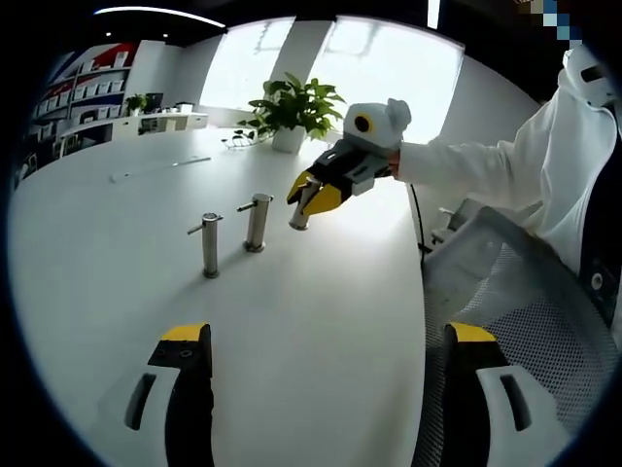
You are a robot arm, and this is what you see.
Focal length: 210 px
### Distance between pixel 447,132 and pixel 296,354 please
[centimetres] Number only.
257.5

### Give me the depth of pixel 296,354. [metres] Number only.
0.141

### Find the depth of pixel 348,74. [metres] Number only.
1.972

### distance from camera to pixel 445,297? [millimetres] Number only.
260

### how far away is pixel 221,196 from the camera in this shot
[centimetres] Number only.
31.6

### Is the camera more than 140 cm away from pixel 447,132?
Yes

